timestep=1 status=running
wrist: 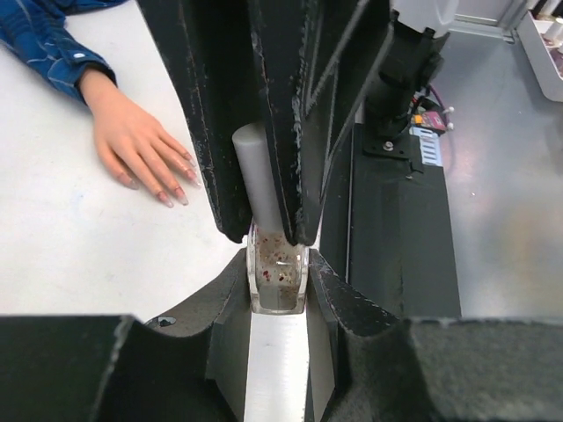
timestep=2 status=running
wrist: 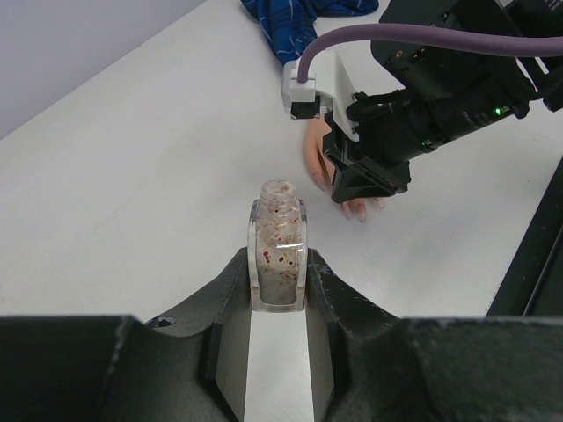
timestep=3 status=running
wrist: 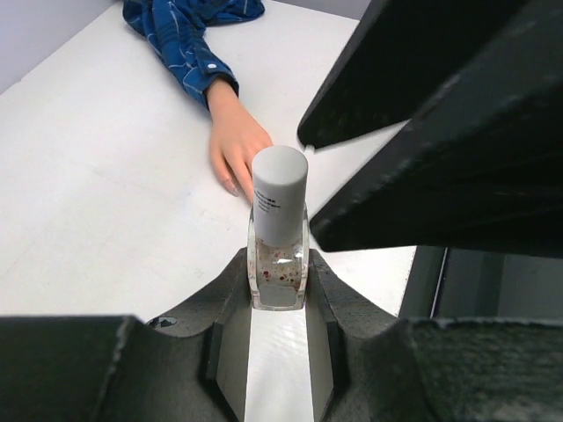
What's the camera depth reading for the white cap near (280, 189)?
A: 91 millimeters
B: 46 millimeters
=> A
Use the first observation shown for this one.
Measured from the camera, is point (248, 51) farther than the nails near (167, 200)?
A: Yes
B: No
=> B
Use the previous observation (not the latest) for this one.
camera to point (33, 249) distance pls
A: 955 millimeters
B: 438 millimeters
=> B
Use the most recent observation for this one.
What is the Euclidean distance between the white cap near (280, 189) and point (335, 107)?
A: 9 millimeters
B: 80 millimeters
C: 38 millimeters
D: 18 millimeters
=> C
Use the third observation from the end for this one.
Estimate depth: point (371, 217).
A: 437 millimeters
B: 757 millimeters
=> A
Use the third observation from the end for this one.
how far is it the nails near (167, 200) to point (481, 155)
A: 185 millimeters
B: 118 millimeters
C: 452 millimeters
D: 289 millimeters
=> C
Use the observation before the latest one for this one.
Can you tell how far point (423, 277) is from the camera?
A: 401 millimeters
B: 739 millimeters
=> A
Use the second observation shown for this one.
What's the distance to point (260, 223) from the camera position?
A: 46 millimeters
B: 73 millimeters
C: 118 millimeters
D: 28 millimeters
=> C
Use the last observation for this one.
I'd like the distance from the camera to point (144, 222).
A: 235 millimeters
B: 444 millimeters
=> B
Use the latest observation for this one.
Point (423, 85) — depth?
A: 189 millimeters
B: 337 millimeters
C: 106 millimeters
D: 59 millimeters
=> C
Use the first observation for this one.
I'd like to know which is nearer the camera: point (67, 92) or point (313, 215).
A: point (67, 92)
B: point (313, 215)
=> B
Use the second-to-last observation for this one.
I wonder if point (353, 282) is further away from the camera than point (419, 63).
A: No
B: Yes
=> B
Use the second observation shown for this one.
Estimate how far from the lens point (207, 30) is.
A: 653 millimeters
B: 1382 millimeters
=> A
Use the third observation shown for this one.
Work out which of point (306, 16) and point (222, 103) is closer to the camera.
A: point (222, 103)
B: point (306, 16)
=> A
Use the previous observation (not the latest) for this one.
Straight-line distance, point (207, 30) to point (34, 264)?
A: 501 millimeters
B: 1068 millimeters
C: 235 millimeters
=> A
